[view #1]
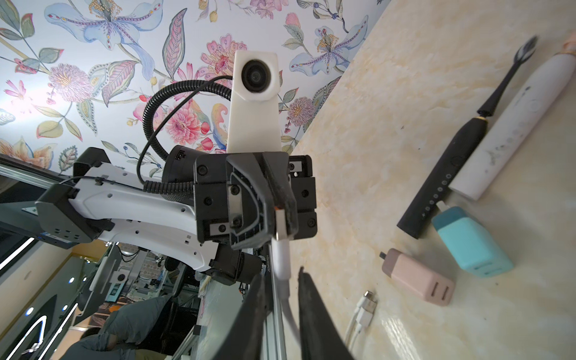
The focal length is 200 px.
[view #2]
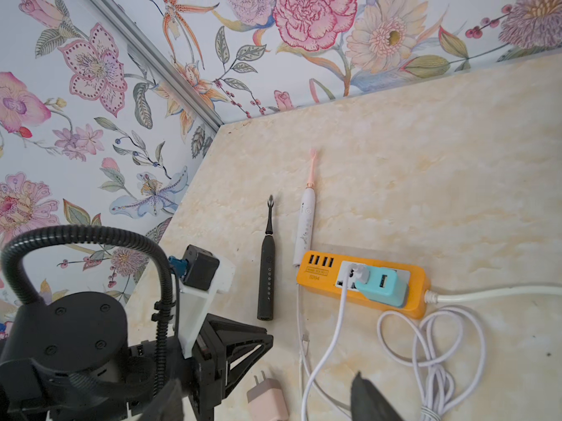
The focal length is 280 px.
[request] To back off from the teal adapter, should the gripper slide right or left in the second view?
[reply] left
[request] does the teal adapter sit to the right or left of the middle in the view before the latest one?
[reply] right
